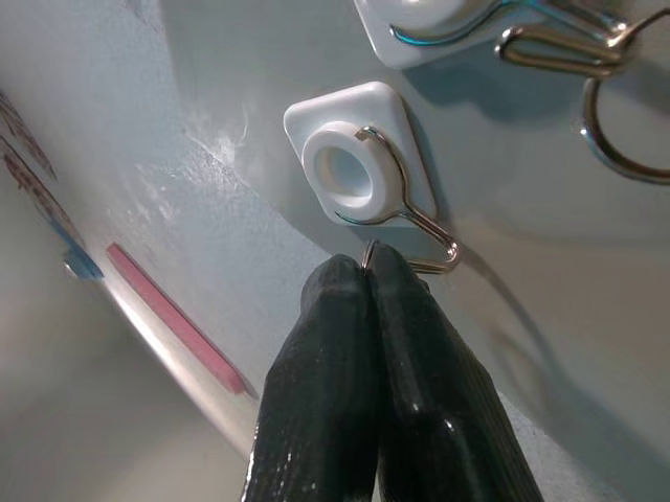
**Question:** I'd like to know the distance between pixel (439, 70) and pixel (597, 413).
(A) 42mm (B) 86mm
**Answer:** B

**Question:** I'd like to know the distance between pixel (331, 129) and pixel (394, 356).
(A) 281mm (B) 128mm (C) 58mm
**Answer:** C

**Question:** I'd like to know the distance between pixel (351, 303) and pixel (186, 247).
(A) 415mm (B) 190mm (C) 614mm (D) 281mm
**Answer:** D

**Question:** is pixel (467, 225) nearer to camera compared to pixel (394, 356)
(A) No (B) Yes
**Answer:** A

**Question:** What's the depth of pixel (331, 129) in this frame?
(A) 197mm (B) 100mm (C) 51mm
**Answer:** B

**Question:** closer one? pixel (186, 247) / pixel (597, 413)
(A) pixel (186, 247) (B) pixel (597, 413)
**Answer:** B

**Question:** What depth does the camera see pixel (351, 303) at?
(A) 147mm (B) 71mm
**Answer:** B

